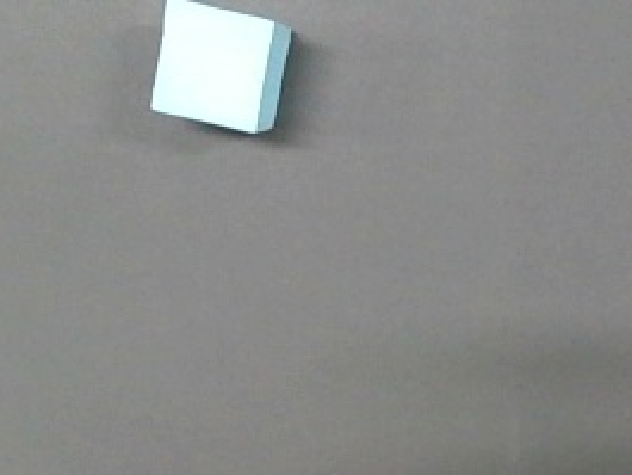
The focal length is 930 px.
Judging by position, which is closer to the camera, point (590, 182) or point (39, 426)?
point (590, 182)

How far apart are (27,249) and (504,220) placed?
0.30 metres

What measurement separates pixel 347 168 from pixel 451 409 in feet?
0.54

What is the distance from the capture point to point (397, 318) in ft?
1.90

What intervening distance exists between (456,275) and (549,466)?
0.14 metres

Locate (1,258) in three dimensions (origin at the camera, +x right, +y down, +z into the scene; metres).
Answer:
(-0.195, 0.015, 0.600)

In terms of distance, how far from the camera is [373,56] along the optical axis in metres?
0.56

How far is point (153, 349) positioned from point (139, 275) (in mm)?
48

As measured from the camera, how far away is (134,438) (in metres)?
0.61

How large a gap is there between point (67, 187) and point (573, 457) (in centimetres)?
36.1

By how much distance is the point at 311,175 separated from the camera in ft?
1.88

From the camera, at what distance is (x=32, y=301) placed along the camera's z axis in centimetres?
60.2

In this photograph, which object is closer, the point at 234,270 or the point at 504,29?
the point at 504,29

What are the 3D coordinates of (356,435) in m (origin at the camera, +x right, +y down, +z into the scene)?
(0.026, 0.129, 0.591)

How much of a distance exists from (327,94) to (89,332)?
21.3 centimetres

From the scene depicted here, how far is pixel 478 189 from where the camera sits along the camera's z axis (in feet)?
1.84

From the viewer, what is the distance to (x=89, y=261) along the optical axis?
1.949 ft

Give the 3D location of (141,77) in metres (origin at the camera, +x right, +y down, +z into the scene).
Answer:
(-0.101, -0.093, 0.575)

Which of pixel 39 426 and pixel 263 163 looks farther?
pixel 39 426

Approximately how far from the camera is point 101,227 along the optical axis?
0.59 meters

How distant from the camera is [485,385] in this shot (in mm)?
578
